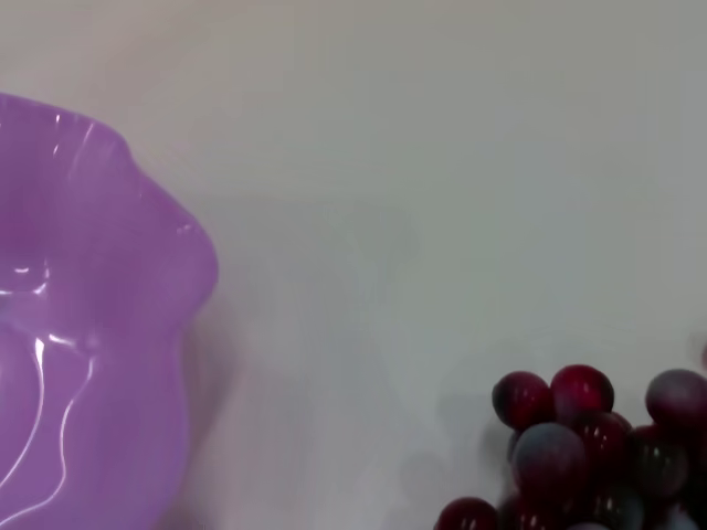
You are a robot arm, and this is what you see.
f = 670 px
**Question:** The surface at (x=31, y=230) and the surface at (x=605, y=30): which is further from the camera?
**Answer:** The surface at (x=605, y=30).

**Question:** How far away from the viewer does the surface at (x=566, y=358) sit?
**Answer:** 25.4cm.

**Question:** what is distance of the surface at (x=428, y=387) to the camera
**Answer:** 24.3cm.

**Question:** Looking at this photo, what's the depth of the surface at (x=435, y=328)?
**Answer:** 25.9cm.

